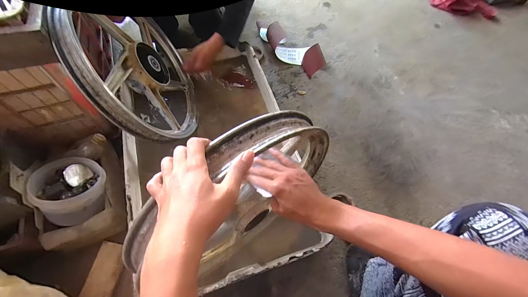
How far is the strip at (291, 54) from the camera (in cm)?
102.1
